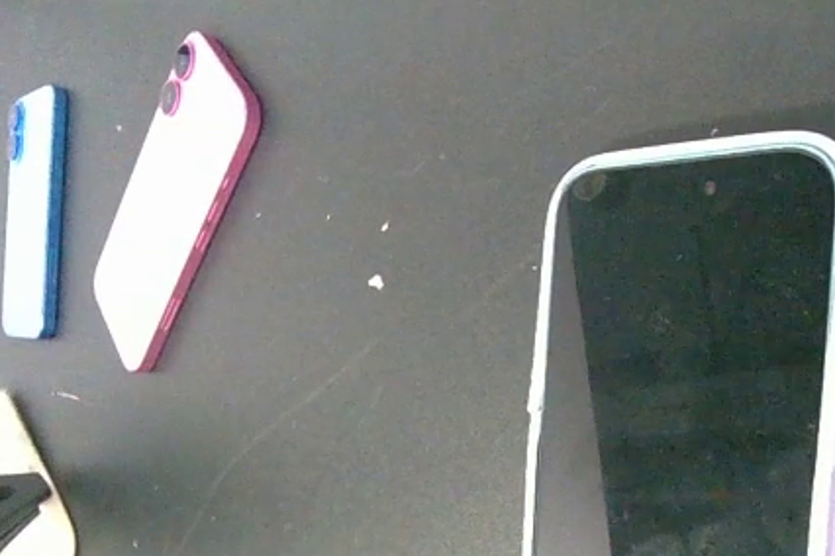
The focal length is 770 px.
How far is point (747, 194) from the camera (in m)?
0.15
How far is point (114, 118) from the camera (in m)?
0.39
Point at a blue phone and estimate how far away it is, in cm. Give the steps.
Pixel: (38, 116)
Edge pixels: (30, 338), (38, 89)
Span in pixels = sqrt((38 - 30)^2 + (338 - 89)^2) = 249 px
Physical span ≈ 14.5 cm
Depth = focal length * physical span / span in pixels = 770 * 14.5 / 249 = 44.8 cm
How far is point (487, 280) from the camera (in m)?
0.22
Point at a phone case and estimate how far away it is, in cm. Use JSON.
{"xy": [208, 120], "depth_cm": 30.9}
